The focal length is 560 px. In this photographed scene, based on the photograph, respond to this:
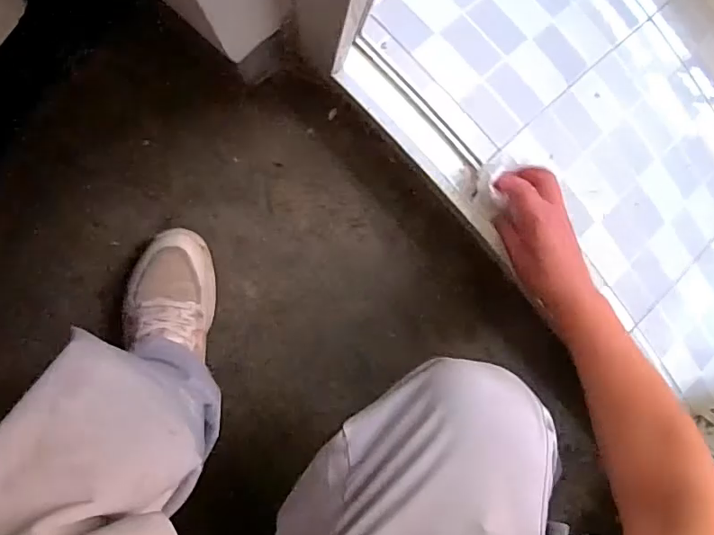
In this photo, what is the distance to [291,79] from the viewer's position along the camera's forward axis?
1.927ft

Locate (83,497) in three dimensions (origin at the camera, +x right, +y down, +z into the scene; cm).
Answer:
(-12.5, 9.8, 21.2)

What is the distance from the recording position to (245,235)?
60.6 cm

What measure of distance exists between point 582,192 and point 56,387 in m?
0.597

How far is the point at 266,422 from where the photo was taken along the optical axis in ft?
2.124

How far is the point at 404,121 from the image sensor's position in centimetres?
55.3

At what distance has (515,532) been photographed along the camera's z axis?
1.084ft

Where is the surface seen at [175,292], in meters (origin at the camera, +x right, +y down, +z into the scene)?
(-0.189, 0.022, 0.560)

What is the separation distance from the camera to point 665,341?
2.217 feet

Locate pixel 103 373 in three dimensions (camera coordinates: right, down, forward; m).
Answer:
(-0.159, 0.061, 0.318)

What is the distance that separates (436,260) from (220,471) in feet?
1.241

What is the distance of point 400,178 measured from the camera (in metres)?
0.621

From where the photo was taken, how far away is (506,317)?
657 mm

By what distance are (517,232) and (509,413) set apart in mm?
232

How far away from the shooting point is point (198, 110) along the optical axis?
0.583 meters
